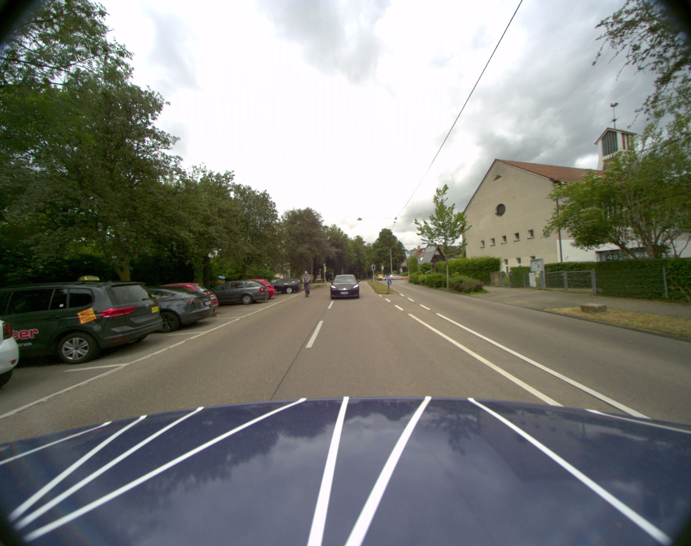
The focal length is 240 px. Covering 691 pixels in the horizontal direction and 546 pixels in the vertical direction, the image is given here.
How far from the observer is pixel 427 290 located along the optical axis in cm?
2160

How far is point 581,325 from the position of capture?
7049 millimetres

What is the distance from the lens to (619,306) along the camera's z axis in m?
8.93

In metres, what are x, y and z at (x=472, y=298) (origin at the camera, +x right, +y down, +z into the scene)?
(7.33, 1.35, 14.12)

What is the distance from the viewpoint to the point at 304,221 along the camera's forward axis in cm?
2961

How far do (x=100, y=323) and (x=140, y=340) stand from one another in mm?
817

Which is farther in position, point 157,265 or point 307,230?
point 307,230

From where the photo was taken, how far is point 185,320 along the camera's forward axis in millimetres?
7511

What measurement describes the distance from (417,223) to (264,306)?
1455 cm

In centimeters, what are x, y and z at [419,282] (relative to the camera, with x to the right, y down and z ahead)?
(870, 86, 2919)

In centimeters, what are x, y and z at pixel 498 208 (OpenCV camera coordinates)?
(1904, -837, 3038)

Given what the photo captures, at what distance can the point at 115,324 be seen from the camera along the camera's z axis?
16.5ft

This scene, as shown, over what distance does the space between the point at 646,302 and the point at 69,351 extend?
17.0m

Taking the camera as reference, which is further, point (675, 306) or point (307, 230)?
point (307, 230)

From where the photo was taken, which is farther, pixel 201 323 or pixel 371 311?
pixel 371 311

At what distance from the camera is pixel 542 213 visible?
25.2m

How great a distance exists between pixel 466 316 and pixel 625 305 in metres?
5.84

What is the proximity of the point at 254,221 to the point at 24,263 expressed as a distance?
12.5 m

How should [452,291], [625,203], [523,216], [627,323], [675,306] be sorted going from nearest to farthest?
[627,323]
[675,306]
[625,203]
[452,291]
[523,216]

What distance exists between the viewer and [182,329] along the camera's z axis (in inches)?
333

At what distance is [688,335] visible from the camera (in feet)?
16.9

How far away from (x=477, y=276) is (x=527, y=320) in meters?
15.1

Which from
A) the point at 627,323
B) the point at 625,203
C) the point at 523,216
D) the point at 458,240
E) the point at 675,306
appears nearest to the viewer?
the point at 627,323
